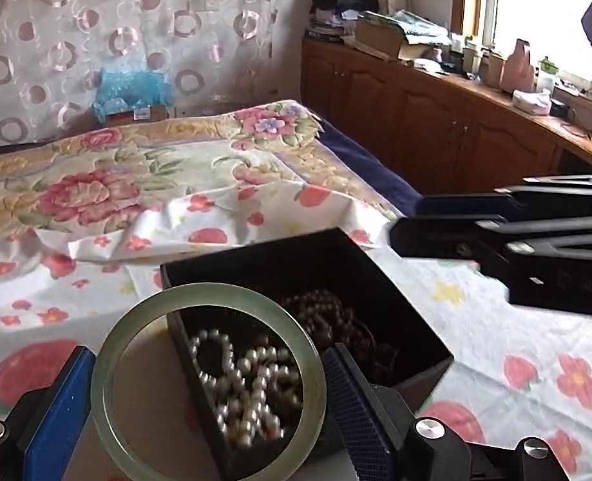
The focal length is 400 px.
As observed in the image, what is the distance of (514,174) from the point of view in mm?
1238

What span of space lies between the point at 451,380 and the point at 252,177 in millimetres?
875

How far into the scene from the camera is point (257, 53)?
77.50 inches

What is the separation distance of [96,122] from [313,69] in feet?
3.980

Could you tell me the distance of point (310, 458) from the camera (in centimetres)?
18.6

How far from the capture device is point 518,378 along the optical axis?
0.840 ft

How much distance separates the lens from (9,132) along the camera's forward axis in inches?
59.75

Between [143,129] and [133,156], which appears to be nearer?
[133,156]

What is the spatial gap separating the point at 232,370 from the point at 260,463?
6.3 centimetres

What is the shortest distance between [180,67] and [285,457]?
2.053 m

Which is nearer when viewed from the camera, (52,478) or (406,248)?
(52,478)

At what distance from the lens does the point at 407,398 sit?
0.636 ft

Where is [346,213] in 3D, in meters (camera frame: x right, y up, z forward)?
(0.095, 0.050, 0.741)

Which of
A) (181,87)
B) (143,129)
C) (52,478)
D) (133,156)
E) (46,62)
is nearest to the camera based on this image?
(52,478)

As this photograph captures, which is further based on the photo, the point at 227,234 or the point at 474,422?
the point at 227,234

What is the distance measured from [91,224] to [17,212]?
0.769ft

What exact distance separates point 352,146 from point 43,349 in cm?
116.7

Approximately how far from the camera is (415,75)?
1.514 meters

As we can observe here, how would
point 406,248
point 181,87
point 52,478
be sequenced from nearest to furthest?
point 52,478, point 406,248, point 181,87

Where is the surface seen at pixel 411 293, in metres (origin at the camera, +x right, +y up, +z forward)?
(0.097, -0.043, 0.320)

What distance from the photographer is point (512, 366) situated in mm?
265

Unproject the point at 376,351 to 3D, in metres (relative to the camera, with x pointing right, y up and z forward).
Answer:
(0.053, -0.069, 0.241)

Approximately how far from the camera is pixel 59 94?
1.578 m
